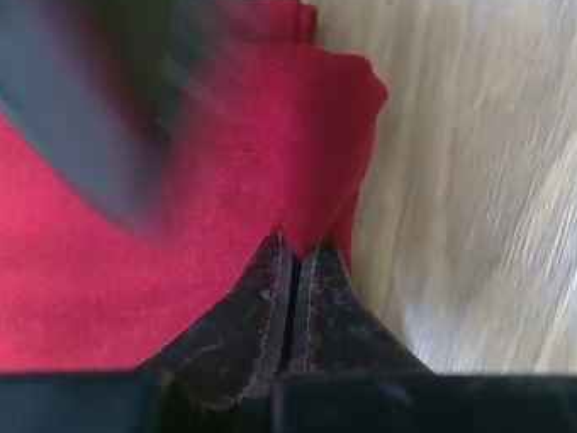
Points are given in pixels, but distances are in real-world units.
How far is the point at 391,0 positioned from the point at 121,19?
0.305 ft

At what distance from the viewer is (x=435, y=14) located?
14.6 centimetres

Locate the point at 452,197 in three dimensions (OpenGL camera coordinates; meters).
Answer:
(0.039, 0.005, -0.157)

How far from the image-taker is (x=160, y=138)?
0.08 meters

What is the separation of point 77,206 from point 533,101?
119 mm

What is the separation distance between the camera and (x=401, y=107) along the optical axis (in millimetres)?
154

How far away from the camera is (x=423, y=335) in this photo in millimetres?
169

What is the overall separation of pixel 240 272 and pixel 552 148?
3.25 inches

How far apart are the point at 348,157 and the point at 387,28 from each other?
3.1 cm

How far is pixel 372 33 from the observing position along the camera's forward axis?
151 millimetres

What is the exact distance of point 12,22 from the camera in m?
0.07

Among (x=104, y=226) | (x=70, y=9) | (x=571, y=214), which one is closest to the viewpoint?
(x=70, y=9)

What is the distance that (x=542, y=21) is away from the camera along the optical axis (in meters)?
0.14

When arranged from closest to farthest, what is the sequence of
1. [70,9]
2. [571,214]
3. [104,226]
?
[70,9]
[571,214]
[104,226]

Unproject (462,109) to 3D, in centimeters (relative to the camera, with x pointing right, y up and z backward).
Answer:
(4.0, 2.5, -15.0)

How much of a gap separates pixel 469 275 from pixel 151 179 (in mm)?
99

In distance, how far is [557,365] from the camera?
0.16 meters

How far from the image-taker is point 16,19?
0.07 meters

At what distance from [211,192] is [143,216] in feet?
0.25

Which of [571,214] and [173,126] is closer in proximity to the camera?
[173,126]

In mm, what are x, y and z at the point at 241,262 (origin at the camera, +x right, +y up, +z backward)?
(-12, -12, -173)

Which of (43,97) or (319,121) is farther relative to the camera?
(319,121)
